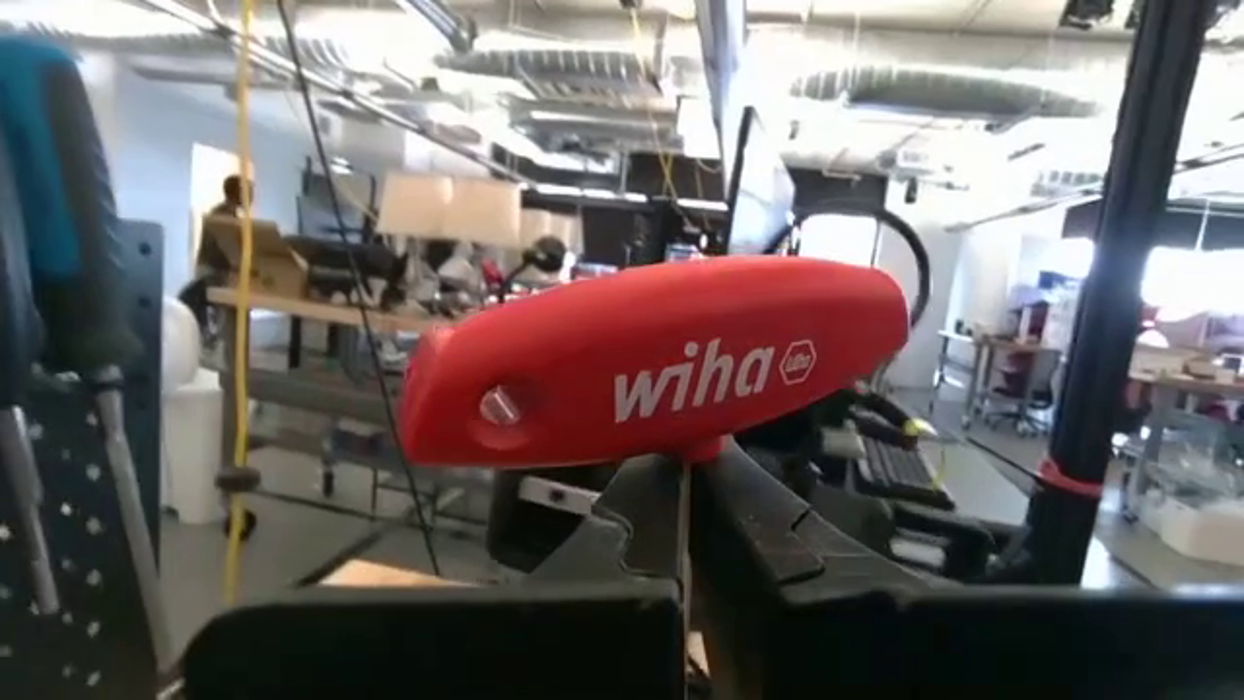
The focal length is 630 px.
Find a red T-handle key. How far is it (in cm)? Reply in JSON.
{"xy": [636, 362], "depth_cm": 8.0}
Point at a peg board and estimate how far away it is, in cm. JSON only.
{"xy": [74, 652], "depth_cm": 29.3}
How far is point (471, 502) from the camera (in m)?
2.712
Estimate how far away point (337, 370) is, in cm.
252.4
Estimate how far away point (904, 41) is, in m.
3.685
